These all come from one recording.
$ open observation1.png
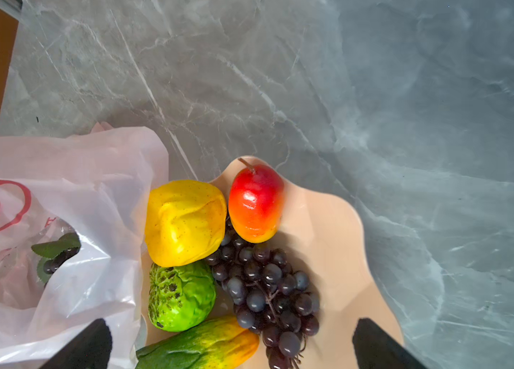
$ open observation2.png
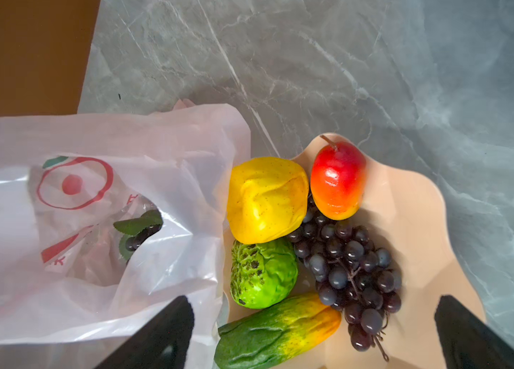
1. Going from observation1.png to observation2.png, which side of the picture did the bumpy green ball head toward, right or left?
right
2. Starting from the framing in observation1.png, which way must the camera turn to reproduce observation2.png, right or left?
left
